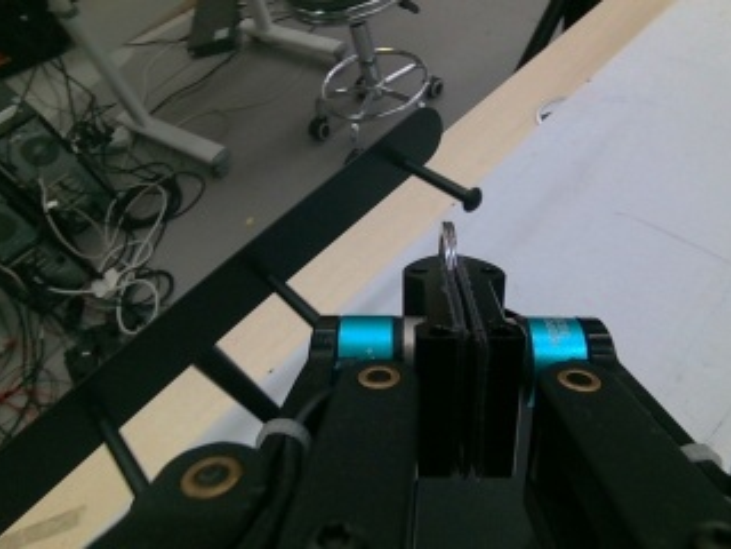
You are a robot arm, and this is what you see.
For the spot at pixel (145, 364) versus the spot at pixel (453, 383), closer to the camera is the spot at pixel (453, 383).
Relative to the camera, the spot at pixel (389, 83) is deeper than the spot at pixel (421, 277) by 150.5 centimeters.
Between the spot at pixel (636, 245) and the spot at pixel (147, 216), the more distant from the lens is the spot at pixel (147, 216).
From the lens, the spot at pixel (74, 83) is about 206.6 centimeters away.
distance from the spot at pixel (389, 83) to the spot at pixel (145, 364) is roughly 159.6 centimeters
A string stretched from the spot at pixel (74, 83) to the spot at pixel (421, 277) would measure 240.8 centimeters.
